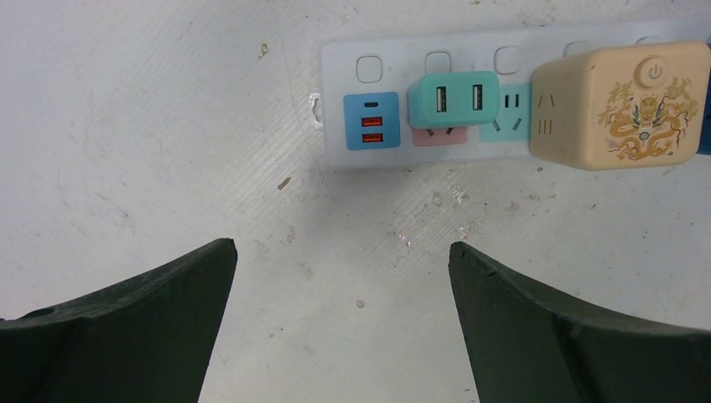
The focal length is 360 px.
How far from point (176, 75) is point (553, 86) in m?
0.239

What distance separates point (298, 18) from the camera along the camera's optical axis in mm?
243

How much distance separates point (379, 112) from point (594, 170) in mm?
119

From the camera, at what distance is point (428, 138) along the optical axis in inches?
8.95

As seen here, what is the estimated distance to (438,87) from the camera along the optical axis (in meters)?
0.180

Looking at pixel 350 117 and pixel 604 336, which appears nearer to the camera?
pixel 604 336

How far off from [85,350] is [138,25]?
252mm

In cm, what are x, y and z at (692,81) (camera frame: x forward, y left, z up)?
(16.2, -15.3, 5.6)

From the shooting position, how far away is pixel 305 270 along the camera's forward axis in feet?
0.916

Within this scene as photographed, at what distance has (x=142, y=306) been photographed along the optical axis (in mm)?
85

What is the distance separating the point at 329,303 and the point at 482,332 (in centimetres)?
18.8

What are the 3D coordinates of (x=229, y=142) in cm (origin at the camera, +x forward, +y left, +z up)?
(26.0, 8.9, 4.6)

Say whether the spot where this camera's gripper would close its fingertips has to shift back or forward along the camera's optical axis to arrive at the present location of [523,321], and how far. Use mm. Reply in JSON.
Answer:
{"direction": "back", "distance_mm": 67}

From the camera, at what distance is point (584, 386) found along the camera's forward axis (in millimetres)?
62

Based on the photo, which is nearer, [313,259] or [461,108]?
[461,108]

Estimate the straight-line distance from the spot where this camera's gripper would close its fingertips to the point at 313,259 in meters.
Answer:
0.132

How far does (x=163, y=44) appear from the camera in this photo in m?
0.248

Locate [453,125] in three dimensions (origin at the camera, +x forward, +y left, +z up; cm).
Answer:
(18.6, -5.1, 4.1)

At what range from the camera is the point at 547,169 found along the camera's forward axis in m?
0.260

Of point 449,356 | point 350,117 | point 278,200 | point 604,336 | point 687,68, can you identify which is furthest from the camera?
point 449,356

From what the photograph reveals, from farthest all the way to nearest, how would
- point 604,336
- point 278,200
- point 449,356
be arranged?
point 449,356 > point 278,200 > point 604,336

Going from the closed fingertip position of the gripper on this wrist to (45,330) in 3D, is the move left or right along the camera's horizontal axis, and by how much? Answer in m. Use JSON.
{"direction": "left", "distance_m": 0.046}

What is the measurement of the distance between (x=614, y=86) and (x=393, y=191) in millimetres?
143

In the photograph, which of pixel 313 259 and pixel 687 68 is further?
pixel 313 259

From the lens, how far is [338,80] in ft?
0.726

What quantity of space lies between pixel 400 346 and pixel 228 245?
195mm

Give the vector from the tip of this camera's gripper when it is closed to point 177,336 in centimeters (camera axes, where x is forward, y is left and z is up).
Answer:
(-4.7, 4.5, -2.0)
